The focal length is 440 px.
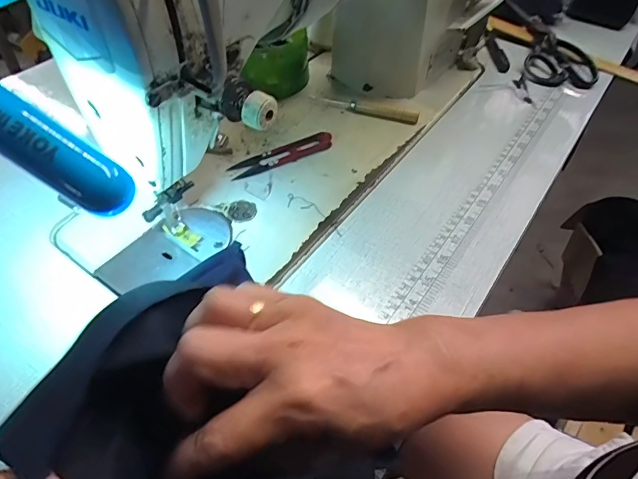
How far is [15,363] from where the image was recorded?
0.278 metres

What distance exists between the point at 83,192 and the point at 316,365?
4.48 inches

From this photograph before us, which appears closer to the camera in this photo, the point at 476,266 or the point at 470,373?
the point at 470,373

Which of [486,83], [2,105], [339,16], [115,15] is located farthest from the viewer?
[486,83]

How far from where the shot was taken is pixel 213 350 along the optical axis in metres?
0.175

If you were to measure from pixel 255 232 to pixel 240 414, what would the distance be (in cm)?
19.3

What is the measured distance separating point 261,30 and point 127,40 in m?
0.088

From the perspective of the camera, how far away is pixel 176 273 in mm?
326

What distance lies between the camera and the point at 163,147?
24.9 centimetres

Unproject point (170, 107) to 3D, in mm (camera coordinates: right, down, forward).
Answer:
(-78, -70, 231)

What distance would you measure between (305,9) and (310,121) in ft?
0.572

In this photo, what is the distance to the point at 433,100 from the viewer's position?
0.519 metres

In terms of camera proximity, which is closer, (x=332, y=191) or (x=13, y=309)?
(x=13, y=309)

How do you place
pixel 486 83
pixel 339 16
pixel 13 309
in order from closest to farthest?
pixel 13 309, pixel 339 16, pixel 486 83

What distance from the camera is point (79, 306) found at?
0.306m

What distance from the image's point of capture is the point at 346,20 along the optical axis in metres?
0.443

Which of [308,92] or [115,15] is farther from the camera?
[308,92]

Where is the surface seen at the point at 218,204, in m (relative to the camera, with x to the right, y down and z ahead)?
(-0.084, -0.030, 0.369)

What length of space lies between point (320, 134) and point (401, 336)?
0.825ft

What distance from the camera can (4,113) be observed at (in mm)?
160

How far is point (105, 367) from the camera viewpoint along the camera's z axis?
17.6cm

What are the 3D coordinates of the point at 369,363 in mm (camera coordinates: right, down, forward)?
(23, 56, 199)

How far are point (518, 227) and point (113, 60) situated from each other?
31.5 centimetres
